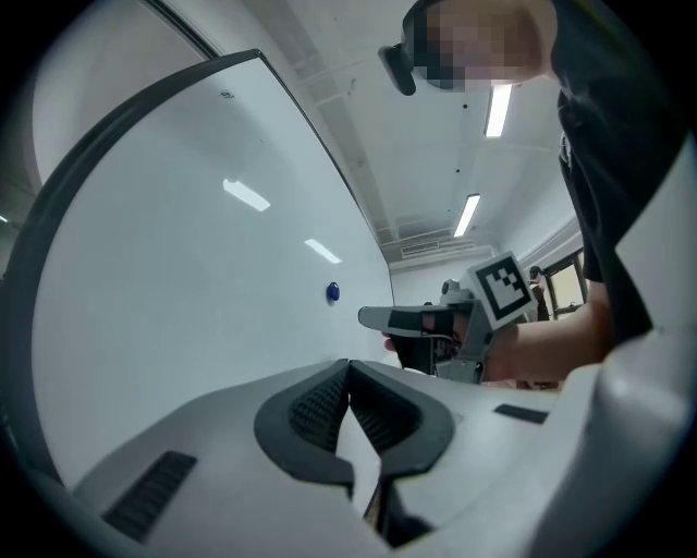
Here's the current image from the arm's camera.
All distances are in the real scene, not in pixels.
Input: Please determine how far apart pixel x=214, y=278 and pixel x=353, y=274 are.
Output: 320 millimeters.
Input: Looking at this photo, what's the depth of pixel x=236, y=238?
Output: 124 millimeters.
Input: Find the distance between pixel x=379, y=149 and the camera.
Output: 2033 millimeters.
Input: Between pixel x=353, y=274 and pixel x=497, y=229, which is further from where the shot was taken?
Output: Pixel x=497, y=229.
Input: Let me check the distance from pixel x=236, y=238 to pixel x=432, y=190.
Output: 3619 millimeters.
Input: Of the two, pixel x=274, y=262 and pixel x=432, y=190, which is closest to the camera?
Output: Pixel x=274, y=262.
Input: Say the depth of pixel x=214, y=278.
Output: 101 millimeters.
